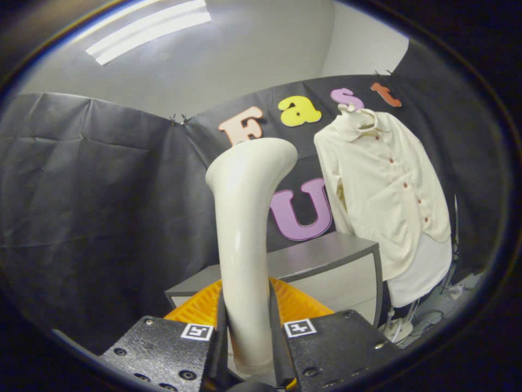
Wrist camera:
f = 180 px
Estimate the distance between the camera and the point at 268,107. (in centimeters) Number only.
93.2
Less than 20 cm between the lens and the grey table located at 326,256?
No
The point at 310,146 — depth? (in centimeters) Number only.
83.6
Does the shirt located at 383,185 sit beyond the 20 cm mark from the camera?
Yes
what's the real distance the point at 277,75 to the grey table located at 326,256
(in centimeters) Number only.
166.2
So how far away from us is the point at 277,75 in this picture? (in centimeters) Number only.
125.0
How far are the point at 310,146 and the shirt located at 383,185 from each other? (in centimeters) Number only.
47.6
